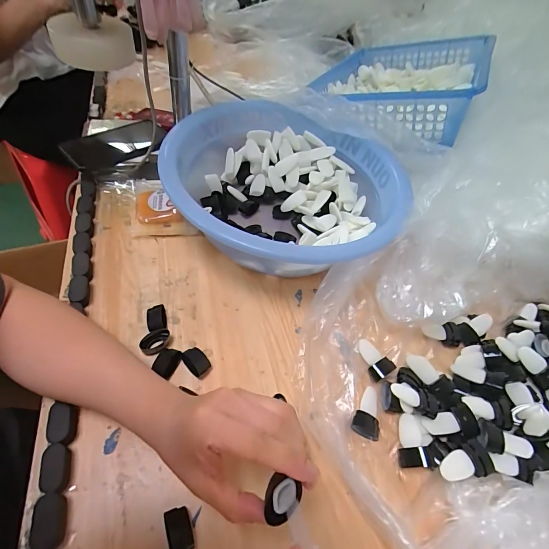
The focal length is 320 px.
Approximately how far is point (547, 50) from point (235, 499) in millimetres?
1025

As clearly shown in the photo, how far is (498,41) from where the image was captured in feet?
2.361

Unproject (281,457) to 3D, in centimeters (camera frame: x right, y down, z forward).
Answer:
(0.4, 11.7, 20.4)

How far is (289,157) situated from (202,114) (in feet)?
0.505

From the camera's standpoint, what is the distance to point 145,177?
0.535 metres

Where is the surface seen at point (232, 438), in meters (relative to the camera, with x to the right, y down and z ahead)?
(-0.027, 0.107, 0.208)

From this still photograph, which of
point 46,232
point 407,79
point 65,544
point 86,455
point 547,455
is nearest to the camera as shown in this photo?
point 65,544

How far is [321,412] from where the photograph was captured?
34.2 cm

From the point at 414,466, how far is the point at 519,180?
438 millimetres

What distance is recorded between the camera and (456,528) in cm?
27.1

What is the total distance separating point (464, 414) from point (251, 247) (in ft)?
0.965

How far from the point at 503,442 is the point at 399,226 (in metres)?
0.250

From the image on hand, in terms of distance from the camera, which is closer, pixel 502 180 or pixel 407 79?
pixel 502 180

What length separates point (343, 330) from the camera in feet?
1.314

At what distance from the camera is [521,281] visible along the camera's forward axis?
1.461 ft

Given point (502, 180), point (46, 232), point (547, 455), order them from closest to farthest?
point (547, 455) < point (502, 180) < point (46, 232)

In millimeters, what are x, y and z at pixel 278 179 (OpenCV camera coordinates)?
(7, -164, 552)

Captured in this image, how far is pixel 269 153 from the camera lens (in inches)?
22.51

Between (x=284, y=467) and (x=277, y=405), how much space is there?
4.3 centimetres

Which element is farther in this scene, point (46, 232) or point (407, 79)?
point (46, 232)

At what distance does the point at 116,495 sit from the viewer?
0.284 m

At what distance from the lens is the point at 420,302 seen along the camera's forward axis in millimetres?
401

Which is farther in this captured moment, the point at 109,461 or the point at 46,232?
the point at 46,232
